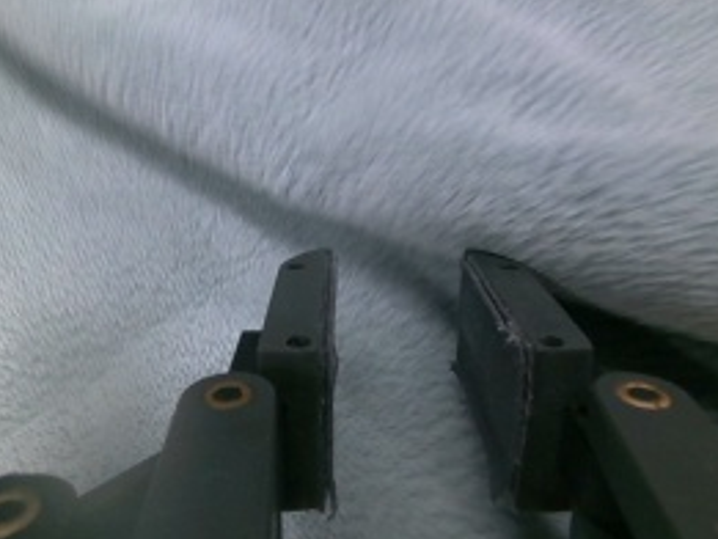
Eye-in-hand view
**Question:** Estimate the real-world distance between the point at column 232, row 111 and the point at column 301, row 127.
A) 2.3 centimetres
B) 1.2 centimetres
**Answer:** A) 2.3 centimetres

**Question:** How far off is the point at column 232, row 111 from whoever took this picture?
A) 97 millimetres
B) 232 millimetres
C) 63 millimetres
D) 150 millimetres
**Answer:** D) 150 millimetres

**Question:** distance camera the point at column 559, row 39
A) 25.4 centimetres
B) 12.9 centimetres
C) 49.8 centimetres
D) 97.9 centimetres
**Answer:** B) 12.9 centimetres

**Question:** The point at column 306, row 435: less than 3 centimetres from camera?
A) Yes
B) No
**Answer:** B) No

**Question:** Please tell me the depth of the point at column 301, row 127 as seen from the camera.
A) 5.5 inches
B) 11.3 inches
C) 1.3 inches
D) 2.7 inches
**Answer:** A) 5.5 inches

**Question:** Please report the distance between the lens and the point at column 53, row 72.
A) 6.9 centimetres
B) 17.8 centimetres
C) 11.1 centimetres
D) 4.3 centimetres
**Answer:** B) 17.8 centimetres

